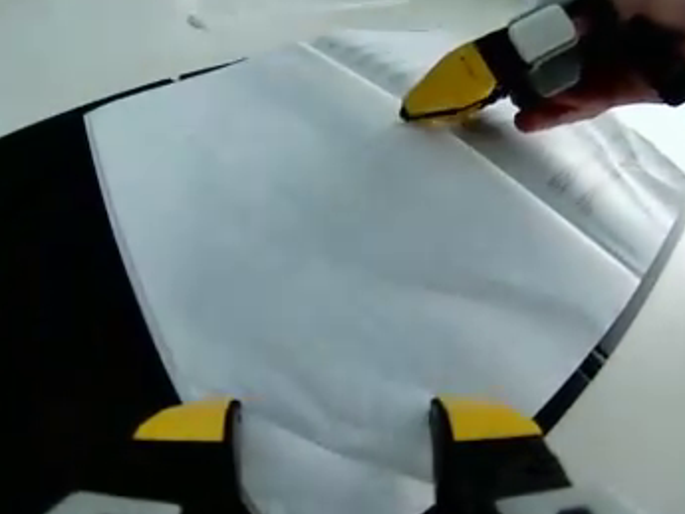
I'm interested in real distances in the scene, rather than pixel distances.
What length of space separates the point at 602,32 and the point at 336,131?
0.164m

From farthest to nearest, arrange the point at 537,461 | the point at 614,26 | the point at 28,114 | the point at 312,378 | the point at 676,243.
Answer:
the point at 28,114, the point at 676,243, the point at 614,26, the point at 312,378, the point at 537,461

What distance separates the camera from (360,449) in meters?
0.121

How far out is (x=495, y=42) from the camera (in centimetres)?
18.0

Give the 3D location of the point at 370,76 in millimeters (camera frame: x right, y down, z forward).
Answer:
(20, -126, 274)

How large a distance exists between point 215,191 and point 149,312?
72mm

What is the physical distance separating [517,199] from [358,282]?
0.324 ft

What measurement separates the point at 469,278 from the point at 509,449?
0.308ft

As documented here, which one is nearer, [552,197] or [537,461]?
[537,461]

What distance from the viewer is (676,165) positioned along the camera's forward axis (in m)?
0.239

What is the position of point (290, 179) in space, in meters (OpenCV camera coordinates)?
(-0.025, -0.038, 0.202)

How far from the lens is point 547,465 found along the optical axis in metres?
0.073

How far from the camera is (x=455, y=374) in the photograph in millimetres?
139

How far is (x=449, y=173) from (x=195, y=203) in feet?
0.421

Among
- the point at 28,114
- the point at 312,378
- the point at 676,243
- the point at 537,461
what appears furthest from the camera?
the point at 28,114

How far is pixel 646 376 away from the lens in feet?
0.467

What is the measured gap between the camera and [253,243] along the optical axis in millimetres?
175

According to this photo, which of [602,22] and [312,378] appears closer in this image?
[312,378]

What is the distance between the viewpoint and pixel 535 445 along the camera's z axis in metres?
0.080

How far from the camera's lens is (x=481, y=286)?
0.164 m

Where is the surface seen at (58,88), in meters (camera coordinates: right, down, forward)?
(-0.238, -0.134, 0.270)

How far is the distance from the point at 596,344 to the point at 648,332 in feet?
0.123

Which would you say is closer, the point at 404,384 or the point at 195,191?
the point at 404,384
